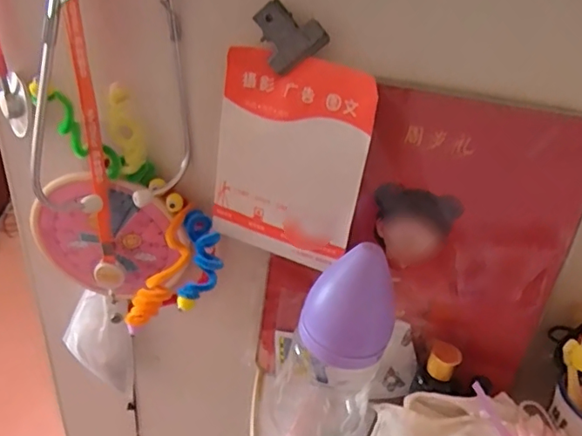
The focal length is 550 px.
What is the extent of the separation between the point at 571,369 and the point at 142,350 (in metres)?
0.475

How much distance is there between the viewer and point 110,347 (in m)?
0.496

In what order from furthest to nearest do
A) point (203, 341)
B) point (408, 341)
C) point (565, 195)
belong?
point (203, 341), point (408, 341), point (565, 195)

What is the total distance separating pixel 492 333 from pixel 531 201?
0.338 feet

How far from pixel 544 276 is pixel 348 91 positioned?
18.2cm

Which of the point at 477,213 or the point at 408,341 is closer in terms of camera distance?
the point at 477,213

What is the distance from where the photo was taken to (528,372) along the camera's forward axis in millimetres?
419

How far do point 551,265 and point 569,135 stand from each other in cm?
9.0

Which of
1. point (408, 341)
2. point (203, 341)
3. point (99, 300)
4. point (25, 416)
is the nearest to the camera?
point (408, 341)

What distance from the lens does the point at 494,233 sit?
0.365 meters

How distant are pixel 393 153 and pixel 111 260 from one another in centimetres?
23.7

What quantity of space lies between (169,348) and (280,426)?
300mm

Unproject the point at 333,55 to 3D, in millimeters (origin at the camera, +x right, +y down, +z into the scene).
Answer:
(26, -101, 341)

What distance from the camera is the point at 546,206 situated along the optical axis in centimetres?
34.8

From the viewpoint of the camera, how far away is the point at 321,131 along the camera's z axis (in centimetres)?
34.7

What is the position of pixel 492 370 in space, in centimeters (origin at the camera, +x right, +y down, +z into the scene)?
(14.9, 11.2, 40.5)

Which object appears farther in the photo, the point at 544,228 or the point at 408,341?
the point at 408,341

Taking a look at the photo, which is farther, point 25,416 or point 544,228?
point 25,416

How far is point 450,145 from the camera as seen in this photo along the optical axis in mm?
345

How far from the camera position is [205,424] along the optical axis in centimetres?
74.3

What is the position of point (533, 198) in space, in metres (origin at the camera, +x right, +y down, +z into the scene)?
(0.154, -0.012, 0.348)

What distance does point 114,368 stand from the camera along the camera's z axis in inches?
20.17

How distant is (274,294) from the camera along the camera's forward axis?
42.1 cm
